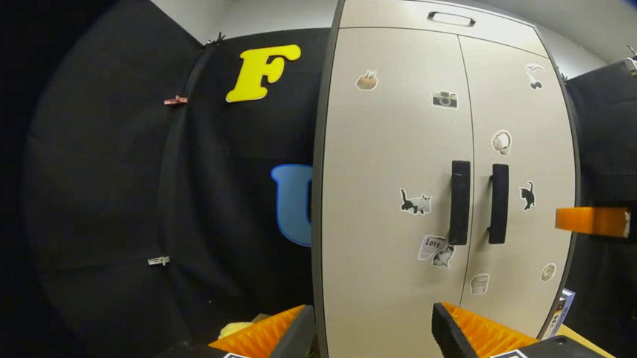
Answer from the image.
camera-to-spot at (x=565, y=188) distance:
266 mm
camera-to-spot at (x=547, y=69) distance:
282 mm
camera-to-spot at (x=288, y=68) distance:
841 mm
camera-to-spot at (x=482, y=35) distance:
338 mm
camera-to-spot at (x=302, y=134) distance:
805 mm
camera-to-spot at (x=316, y=308) distance:
378 mm
